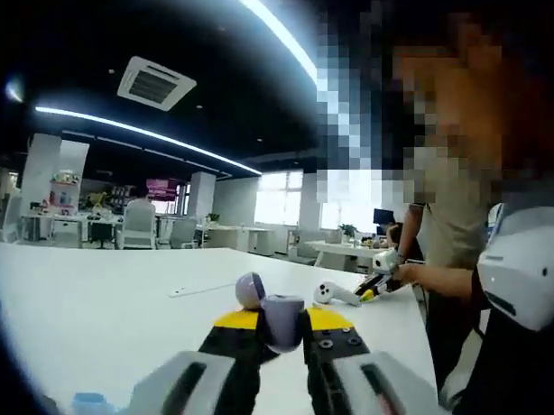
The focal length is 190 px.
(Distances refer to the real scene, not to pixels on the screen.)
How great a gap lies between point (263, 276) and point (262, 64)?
2.198m

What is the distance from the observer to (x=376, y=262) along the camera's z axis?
532 millimetres

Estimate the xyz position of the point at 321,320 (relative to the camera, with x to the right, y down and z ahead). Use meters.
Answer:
(0.023, 0.059, 0.085)

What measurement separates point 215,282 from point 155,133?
371.1 cm

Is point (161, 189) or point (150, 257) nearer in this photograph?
point (150, 257)

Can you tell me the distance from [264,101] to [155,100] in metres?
1.608

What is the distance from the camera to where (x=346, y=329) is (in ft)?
0.239

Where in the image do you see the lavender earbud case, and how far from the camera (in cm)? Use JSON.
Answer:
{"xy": [281, 319], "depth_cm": 9.1}

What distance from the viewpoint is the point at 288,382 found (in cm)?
17.5

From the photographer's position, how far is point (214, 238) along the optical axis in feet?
14.729

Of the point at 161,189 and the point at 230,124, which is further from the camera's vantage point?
the point at 230,124

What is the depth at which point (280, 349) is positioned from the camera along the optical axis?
0.086 meters

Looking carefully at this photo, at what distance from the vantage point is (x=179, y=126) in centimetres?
306.1

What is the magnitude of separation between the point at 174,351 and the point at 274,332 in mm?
246

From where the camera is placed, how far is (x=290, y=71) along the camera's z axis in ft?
6.098

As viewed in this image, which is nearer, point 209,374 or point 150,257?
point 209,374

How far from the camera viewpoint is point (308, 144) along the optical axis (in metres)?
3.879

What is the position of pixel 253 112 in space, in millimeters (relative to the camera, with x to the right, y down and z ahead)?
(-379, -1549, 2800)

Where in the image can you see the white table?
(107,306)
